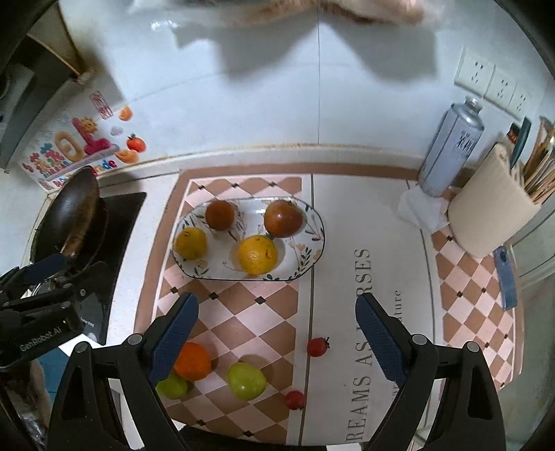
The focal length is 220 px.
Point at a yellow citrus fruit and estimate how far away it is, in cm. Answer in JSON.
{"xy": [257, 252], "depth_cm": 31.4}
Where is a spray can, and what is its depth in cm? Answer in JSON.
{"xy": [446, 146], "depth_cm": 28.9}
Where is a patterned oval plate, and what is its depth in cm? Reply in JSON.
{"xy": [299, 251], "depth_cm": 36.9}
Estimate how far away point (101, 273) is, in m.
0.40
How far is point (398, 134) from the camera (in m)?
0.37
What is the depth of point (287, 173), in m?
0.47
